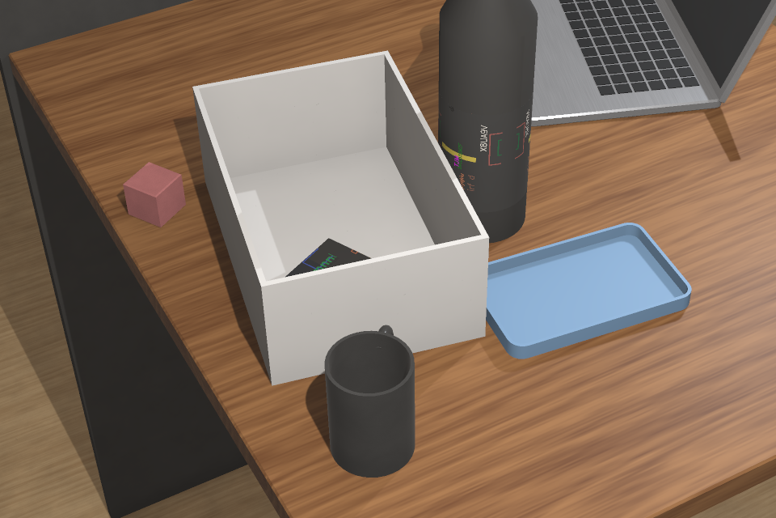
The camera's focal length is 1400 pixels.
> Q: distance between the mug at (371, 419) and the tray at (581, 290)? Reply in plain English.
I'd say 30 centimeters.
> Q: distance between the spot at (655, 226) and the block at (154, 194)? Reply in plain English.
I'd say 49 centimeters.
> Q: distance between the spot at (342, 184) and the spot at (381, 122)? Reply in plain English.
I'd say 8 centimeters.
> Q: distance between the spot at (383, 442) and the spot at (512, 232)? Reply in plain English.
I'd say 33 centimeters.
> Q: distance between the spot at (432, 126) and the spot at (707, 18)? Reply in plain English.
I'd say 34 centimeters.
